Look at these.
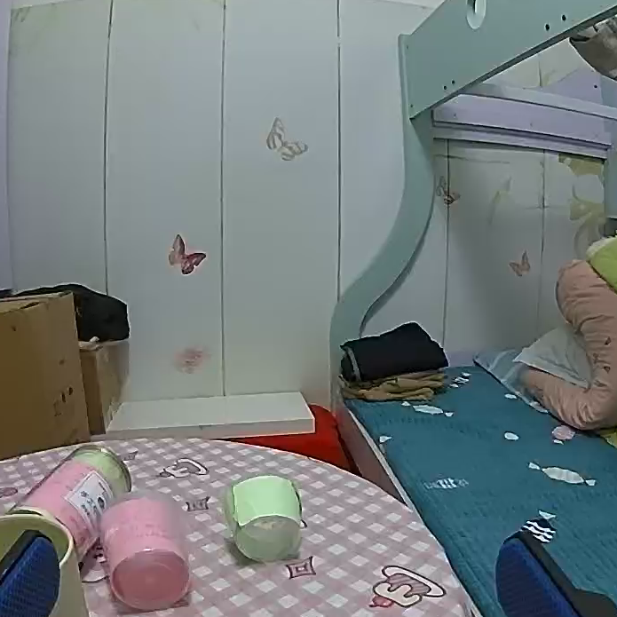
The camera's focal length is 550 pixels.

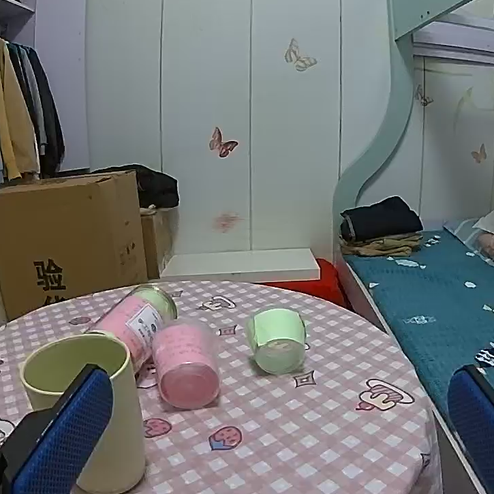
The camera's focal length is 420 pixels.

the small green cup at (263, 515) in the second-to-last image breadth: 0.053 meters
